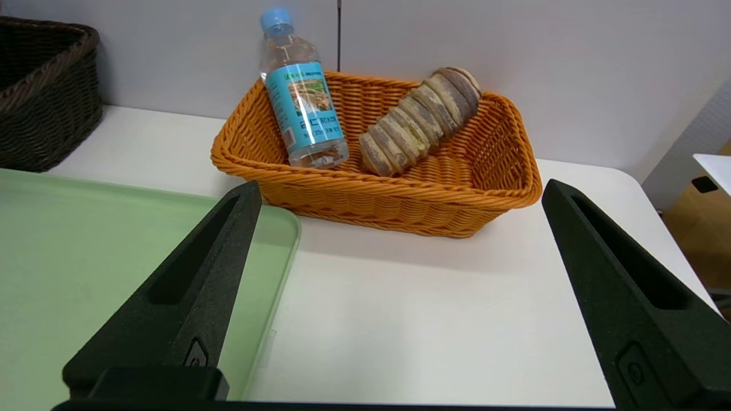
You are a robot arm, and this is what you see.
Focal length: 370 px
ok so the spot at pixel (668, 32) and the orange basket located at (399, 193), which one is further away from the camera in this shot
spot at pixel (668, 32)

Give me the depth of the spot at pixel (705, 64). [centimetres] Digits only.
40

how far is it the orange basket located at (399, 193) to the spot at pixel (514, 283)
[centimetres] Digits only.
15

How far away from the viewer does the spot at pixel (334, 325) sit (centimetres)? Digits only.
31

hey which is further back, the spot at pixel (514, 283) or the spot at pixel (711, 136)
spot at pixel (711, 136)

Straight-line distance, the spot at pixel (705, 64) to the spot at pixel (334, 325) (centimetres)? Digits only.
48

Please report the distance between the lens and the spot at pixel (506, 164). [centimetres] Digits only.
37

